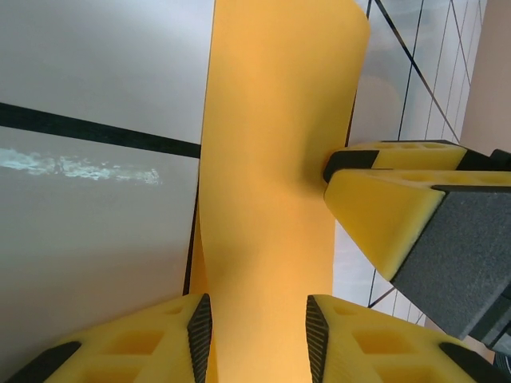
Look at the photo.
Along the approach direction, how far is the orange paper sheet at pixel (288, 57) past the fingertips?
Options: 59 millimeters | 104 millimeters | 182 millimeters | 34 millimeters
59 millimeters

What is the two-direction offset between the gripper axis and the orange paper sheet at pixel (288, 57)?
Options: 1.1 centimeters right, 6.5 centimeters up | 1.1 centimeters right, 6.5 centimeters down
1.1 centimeters right, 6.5 centimeters up

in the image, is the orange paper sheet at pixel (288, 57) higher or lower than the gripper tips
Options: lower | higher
higher

